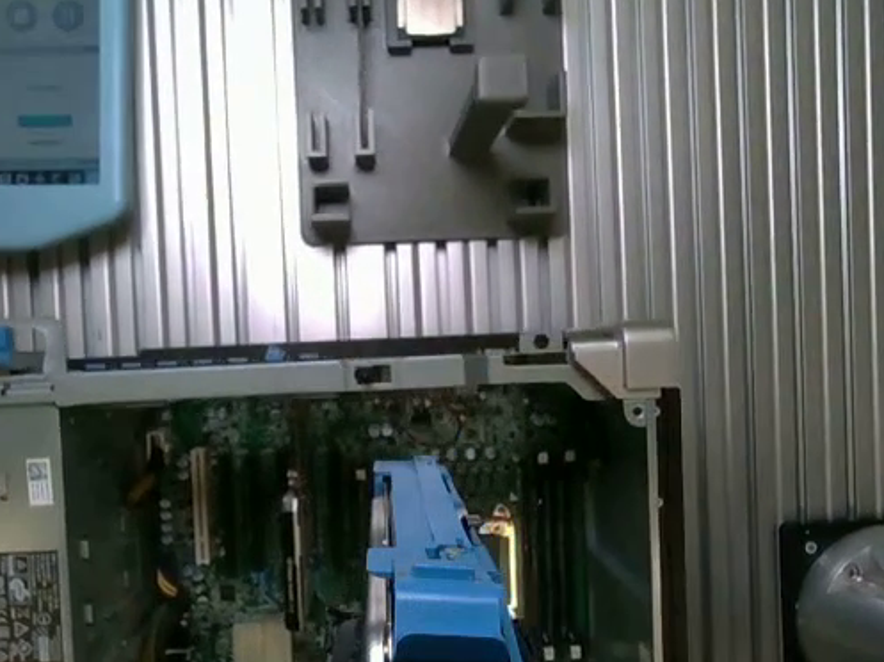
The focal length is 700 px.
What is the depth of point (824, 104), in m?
0.548
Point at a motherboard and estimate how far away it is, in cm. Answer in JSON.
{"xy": [242, 511], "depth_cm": 53.1}
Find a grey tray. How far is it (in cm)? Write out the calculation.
Position in the image: (406, 175)
Edge pixels: (298, 98), (563, 91)
Size in pixels = sqrt((563 - 298)**2 + (98 - 91)**2) = 265 px
Physical size ~ 19.9 cm
Distance from the camera = focal length * physical size / size in pixels = 700 * 19.9 / 265 = 52.6 cm
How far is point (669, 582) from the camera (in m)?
0.385
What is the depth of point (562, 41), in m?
0.540
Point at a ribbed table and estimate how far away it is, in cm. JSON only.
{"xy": [762, 157], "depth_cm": 54.9}
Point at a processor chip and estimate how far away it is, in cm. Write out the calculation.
Position in the image: (424, 9)
Edge pixels: (397, 8), (461, 8)
Size in pixels = 461 - 397 = 64 px
Physical size ~ 4.8 cm
Distance from the camera = focal length * physical size / size in pixels = 700 * 4.8 / 64 = 52.5 cm
